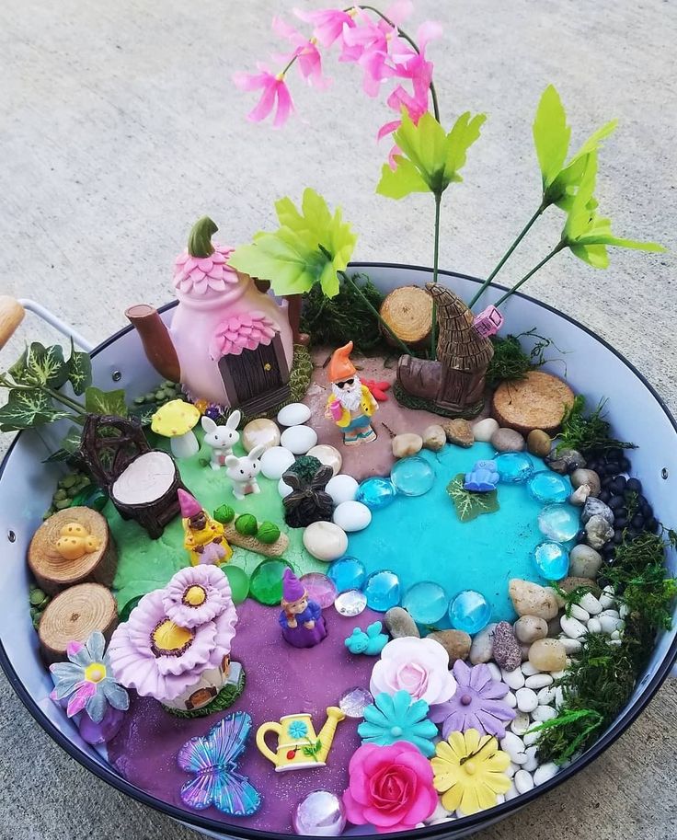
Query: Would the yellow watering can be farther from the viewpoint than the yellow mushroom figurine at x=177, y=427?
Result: no
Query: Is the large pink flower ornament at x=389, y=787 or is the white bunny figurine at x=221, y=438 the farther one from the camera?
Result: the white bunny figurine
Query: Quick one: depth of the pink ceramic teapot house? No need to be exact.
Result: ~0.77 m
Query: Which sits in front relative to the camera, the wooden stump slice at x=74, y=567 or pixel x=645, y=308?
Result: the wooden stump slice at x=74, y=567
